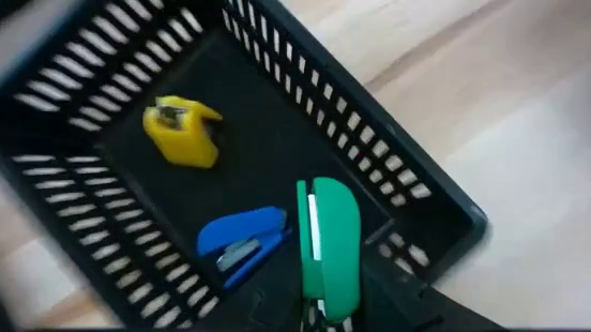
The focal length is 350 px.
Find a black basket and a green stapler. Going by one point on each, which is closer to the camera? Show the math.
Black basket: pixel (76, 118), depth ≈ 15.8 cm
Green stapler: pixel (330, 252), depth ≈ 8.9 cm
Compare the depths: 8.9 < 15.8
Answer: green stapler
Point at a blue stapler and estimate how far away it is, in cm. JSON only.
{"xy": [240, 241], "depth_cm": 15.5}
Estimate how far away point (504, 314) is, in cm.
15.6
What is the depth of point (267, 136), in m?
0.167
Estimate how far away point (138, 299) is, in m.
0.133
